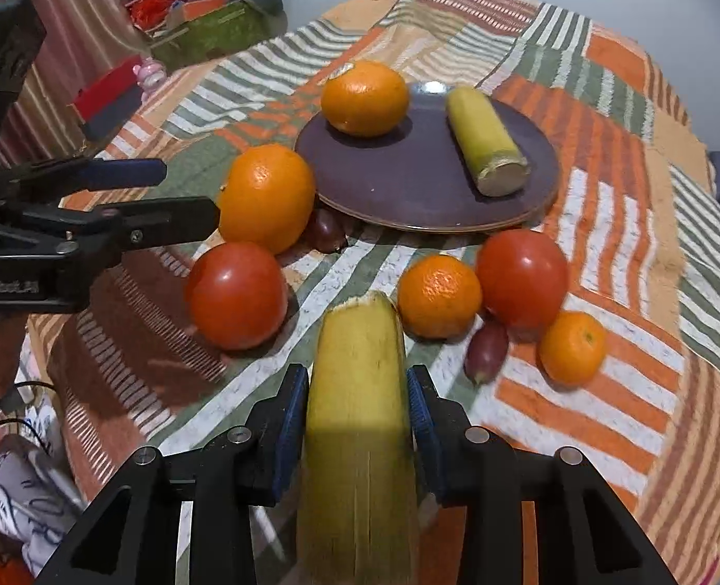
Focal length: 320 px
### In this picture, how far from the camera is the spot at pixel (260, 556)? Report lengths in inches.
3.3

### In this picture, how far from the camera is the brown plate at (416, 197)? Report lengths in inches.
7.4

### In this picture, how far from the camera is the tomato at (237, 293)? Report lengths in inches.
4.9

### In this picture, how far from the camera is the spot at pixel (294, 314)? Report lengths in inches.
6.0

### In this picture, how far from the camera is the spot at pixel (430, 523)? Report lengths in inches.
3.6

